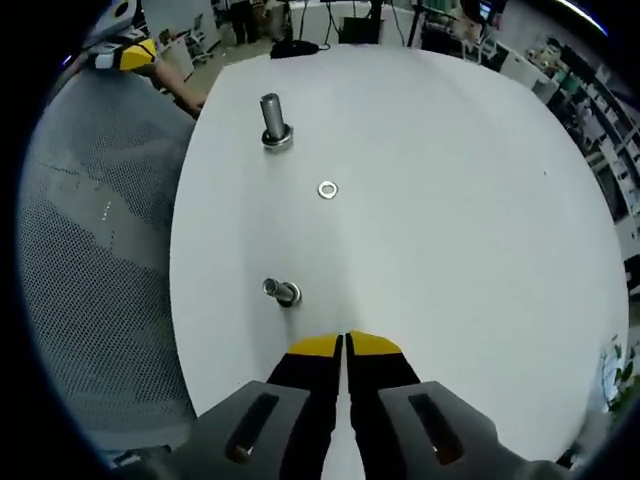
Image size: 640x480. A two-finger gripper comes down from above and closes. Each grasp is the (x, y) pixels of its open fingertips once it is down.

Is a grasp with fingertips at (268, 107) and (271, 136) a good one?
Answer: Yes

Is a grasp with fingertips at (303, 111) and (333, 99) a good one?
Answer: No

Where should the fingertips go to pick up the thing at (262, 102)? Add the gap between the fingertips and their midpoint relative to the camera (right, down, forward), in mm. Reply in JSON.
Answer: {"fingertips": [[258, 129], [291, 113]], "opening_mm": 41, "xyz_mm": [-62, -126, 193]}

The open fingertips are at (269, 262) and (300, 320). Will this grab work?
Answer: Yes

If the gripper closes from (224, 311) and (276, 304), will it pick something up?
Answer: No

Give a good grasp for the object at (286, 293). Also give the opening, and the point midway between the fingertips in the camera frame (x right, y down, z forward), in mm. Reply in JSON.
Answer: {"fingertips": [[261, 288], [303, 289]], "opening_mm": 31, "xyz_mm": [-36, 35, 143]}

